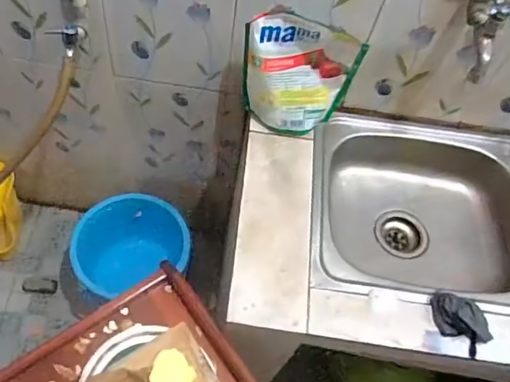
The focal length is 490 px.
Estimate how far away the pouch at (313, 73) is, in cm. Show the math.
Edge pixels: (244, 51), (367, 50)
Physical size ≈ 22.5 cm
Size in the image = √((367 − 244)² + (51 − 50)²) = 123 px
Depth = focal length × physical size ÷ size in the image = 490 × 22.5 ÷ 123 = 89.6 cm
